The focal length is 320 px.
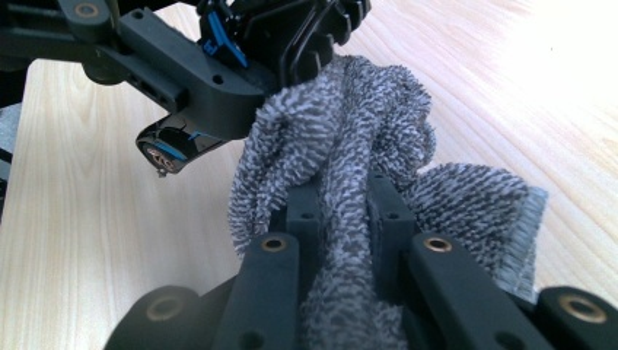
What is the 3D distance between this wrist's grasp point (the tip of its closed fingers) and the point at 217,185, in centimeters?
15.0

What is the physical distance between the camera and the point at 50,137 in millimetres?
305

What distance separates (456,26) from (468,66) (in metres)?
0.06

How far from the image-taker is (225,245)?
0.697 ft

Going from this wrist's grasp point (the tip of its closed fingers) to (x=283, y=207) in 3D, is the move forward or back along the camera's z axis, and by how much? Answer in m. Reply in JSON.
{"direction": "back", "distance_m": 0.021}

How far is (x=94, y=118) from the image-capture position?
0.31 meters

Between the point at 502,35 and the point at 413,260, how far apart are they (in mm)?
297

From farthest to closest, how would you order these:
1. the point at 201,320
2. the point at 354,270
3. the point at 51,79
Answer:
the point at 51,79, the point at 354,270, the point at 201,320

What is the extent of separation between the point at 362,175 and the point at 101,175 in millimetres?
260

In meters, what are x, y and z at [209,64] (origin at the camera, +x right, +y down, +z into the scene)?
(-0.026, -0.029, 0.083)

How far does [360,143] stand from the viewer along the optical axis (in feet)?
0.30

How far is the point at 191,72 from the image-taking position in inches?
3.18

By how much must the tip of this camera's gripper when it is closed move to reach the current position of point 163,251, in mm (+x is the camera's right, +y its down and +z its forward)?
(-108, 47, 105)

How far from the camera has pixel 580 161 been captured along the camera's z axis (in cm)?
20.5

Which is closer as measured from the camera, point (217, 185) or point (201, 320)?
point (201, 320)

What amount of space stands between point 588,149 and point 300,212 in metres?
0.23

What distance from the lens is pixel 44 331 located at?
0.20 meters

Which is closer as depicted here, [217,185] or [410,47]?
[217,185]

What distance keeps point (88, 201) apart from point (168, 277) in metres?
0.11

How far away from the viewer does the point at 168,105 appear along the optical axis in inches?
3.49

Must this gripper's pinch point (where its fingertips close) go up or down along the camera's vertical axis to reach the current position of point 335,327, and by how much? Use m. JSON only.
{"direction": "down", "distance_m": 0.027}

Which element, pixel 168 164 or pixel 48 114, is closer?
pixel 168 164

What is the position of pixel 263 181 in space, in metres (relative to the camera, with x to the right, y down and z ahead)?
(-0.013, 0.002, 0.093)

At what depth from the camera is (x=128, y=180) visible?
0.848 ft

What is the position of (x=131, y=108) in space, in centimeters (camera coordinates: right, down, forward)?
(-17.3, -6.5, 30.9)

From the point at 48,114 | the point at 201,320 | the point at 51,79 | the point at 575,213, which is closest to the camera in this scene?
the point at 201,320

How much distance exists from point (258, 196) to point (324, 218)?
21 mm
